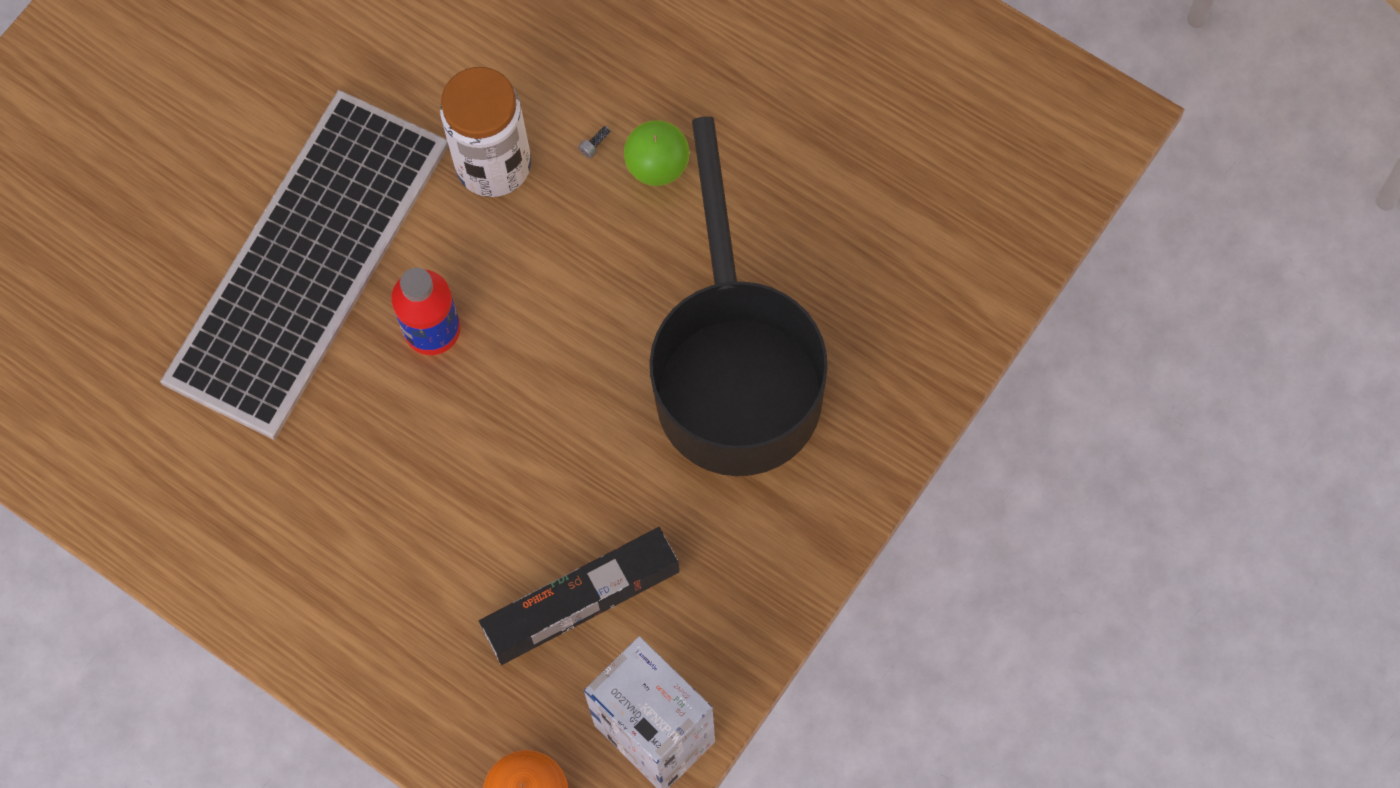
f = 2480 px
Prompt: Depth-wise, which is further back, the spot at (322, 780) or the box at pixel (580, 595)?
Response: Farther: the spot at (322, 780)

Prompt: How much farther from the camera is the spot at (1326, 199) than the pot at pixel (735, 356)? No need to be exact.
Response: by 1.0 m

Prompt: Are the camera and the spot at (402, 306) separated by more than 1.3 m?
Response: Yes.

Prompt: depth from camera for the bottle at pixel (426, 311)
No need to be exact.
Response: The depth is 2.4 m.

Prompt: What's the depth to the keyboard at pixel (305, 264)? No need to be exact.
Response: 2.5 m from the camera.

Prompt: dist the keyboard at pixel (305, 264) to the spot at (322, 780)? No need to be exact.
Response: Approximately 1.0 m.

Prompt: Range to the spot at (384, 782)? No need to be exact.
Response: Depth: 3.2 m.

